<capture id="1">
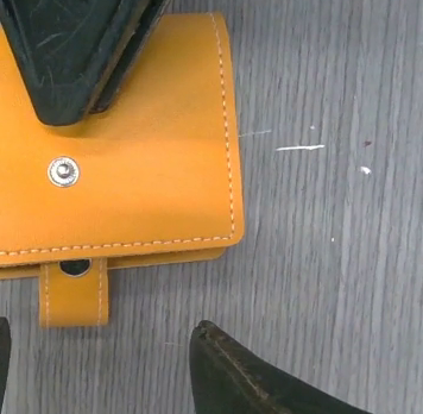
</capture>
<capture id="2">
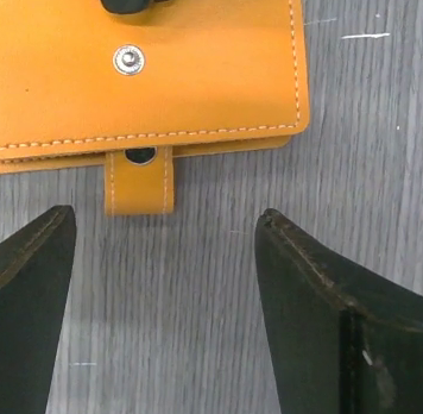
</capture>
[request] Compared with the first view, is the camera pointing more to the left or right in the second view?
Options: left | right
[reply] left
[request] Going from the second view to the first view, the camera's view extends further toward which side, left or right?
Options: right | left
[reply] right
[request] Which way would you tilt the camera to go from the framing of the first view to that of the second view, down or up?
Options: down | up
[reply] down
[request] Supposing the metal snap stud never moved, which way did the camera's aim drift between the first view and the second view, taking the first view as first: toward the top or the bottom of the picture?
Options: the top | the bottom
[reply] the bottom
